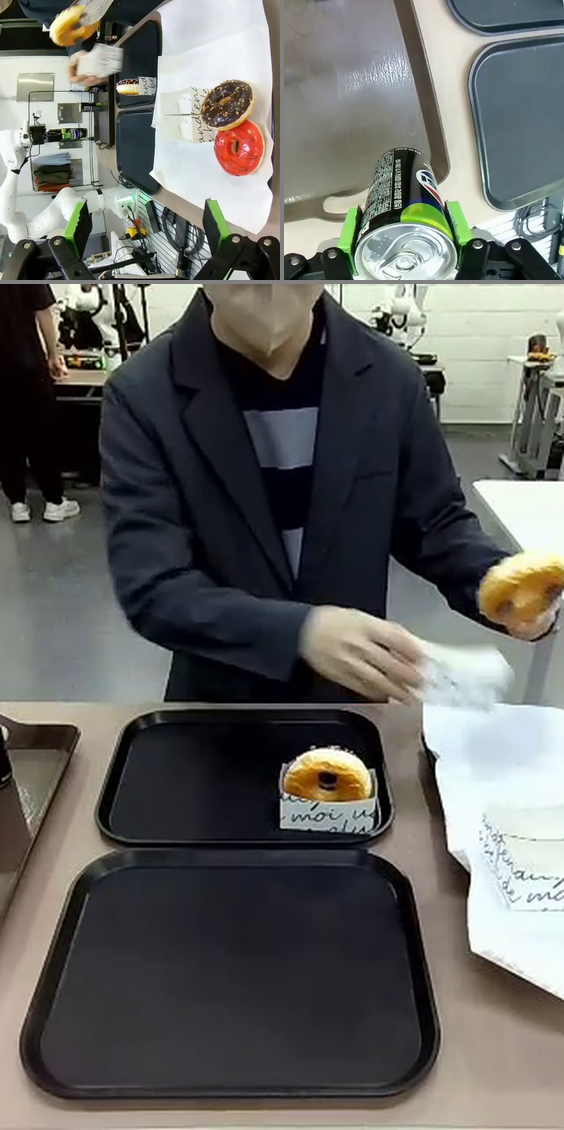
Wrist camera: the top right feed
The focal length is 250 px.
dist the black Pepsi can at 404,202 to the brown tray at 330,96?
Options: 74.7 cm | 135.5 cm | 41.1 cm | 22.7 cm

22.7 cm

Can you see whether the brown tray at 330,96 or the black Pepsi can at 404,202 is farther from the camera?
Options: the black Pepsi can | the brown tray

the brown tray

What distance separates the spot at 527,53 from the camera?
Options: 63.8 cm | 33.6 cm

33.6 cm

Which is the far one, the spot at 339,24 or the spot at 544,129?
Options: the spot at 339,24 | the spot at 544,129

the spot at 544,129

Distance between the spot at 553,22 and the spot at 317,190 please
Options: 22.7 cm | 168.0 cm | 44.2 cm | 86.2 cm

44.2 cm

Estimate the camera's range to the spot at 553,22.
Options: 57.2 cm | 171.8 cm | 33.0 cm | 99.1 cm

33.0 cm

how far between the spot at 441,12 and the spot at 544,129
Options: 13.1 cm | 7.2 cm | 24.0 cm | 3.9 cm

24.0 cm

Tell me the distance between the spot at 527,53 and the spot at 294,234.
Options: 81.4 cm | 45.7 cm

45.7 cm

